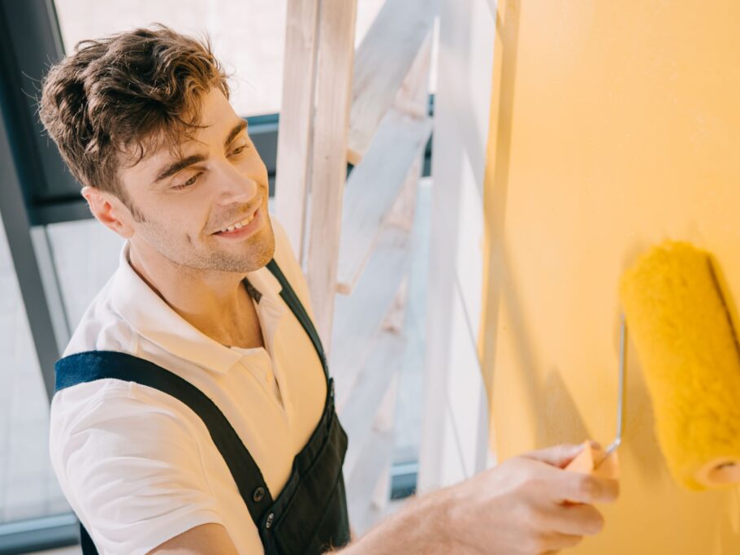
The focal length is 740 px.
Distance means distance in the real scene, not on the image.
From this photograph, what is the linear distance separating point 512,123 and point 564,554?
59 centimetres

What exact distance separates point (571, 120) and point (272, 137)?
1175 millimetres

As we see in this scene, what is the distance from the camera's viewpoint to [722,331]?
1.79 ft

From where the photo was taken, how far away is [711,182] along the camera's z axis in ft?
1.80

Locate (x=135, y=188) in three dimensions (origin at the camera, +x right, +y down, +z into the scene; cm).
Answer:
(-31, -12, 98)

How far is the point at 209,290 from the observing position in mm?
1101

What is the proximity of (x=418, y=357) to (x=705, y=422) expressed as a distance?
7.37ft

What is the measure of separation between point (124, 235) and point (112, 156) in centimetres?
15

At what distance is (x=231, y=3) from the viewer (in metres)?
1.80

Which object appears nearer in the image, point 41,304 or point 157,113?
point 157,113

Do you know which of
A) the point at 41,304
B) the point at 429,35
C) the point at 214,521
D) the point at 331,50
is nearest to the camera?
the point at 214,521

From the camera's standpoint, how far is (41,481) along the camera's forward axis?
8.30 feet

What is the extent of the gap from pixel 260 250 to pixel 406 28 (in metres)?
0.68

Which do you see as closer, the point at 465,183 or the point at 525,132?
the point at 525,132

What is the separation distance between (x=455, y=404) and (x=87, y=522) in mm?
743

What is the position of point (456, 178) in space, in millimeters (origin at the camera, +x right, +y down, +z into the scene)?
(155, -178, 1324)

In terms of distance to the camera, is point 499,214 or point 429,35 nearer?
point 499,214

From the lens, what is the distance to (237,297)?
1184 mm

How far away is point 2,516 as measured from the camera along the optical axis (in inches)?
98.4

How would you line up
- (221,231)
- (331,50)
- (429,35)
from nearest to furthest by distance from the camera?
(221,231) → (331,50) → (429,35)

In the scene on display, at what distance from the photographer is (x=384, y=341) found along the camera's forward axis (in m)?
2.04

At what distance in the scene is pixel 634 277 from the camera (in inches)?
24.0

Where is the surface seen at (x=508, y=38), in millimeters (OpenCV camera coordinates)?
(183, -315, 971)
